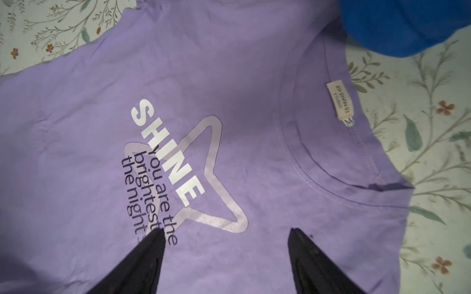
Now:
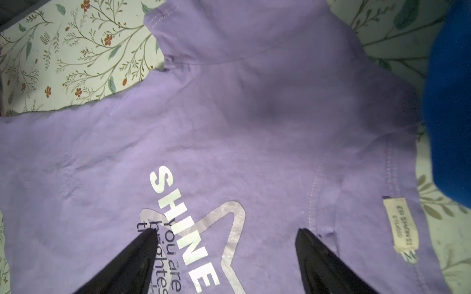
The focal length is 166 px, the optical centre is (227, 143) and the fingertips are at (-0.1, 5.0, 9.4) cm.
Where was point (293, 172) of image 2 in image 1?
[258, 79]
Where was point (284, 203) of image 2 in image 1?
[253, 107]
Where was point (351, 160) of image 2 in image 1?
[300, 59]
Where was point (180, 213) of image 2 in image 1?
[163, 138]
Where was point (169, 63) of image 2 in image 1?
[141, 3]
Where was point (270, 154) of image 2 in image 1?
[237, 67]
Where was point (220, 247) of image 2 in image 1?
[202, 159]
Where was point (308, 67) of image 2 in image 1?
out of view
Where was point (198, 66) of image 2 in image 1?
[169, 4]
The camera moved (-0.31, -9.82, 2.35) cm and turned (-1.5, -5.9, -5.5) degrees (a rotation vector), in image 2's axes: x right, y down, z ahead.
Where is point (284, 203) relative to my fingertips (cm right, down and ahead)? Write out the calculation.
Match in image 1: (253, 107)
Lens distortion: small
Corrected for the turn = (253, 107) rotated by (1.5, 5.9, 5.5) degrees = (275, 105)
Parallax in y = 105 - 203 = -98 px
Pixels from centre = 105 - 143 = -38 px
Depth = (focal length × move down - pixels from centre × move ahead) / parallax = (166 × (-9.82) - (-38) × 2.35) / (-98) = (-1630.12 - (-89.3)) / (-98) = -1540.82 / (-98) = 15.7 cm
Right of the camera ≈ 5.4 cm
Down from the camera ≈ 5.4 cm
Offset = (right, down, depth) - fingertips = (5.4, 5.4, 15.7) - (-0.1, 5.0, 9.4) = (5.5, 0.4, 6.3) cm
Would the fingertips close on that exact spot? no
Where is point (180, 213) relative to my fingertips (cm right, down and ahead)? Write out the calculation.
Match in image 1: (163, 138)
Lens distortion: small
Corrected for the turn = (163, 138) rotated by (1.5, 5.9, 5.5) degrees = (183, 129)
Parallax in y = 129 - 213 = -84 px
Pixels from centre = 129 - 143 = -14 px
Depth = (focal length × move down - pixels from centre × move ahead) / parallax = (166 × (-9.82) - (-14) × 2.35) / (-84) = (-1630.12 - (-32.9)) / (-84) = -1597.22 / (-84) = 19.0 cm
Right of the camera ≈ -5.4 cm
Down from the camera ≈ 7.5 cm
Offset = (right, down, depth) - fingertips = (-5.4, 7.5, 19.0) - (-0.1, 5.0, 9.4) = (-5.3, 2.5, 9.6) cm
Would the fingertips close on that exact spot? no
